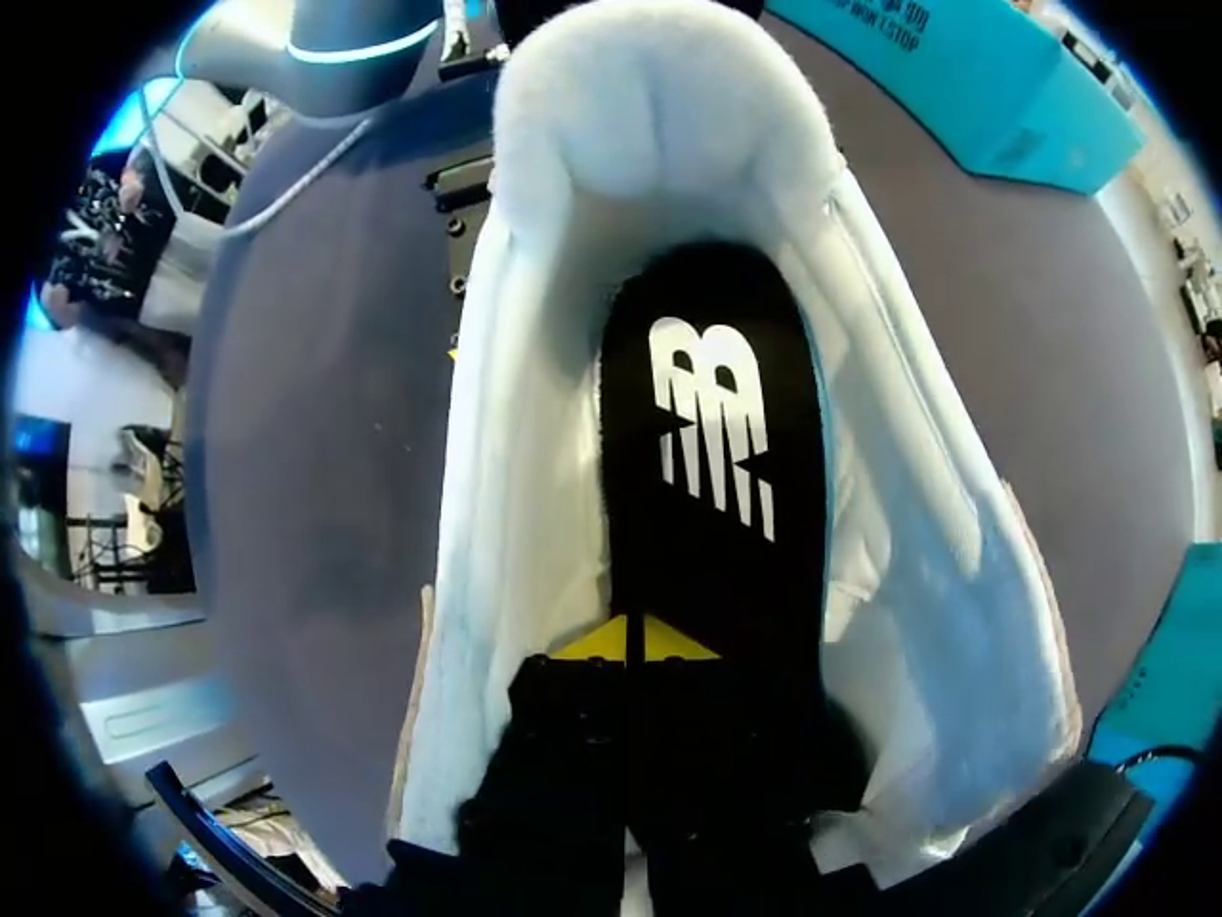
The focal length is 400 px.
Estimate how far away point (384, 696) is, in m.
0.14
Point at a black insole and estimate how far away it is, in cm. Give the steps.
Location: (718, 543)
Opposite edges: (603, 479), (824, 465)
Size in pixels = √((824 − 603)² + (479 − 465)²) = 221 px
Physical size ≈ 5.7 cm
Distance from the camera = focal length × physical size / size in pixels = 400 × 5.7 / 221 = 10.3 cm
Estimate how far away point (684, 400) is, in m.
0.10
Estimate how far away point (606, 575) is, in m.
0.11
